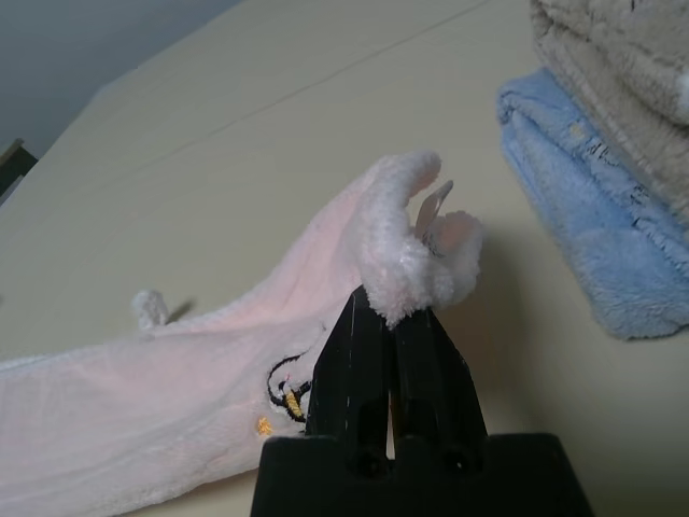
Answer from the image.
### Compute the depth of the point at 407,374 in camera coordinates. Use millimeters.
approx. 84 mm

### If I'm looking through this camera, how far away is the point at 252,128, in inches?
approx. 17.1 in

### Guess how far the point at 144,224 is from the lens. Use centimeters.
approx. 40.6 cm

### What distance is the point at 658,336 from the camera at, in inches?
approx. 5.6 in

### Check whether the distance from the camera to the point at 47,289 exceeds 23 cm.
yes

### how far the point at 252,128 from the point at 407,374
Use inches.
approx. 15.6 in

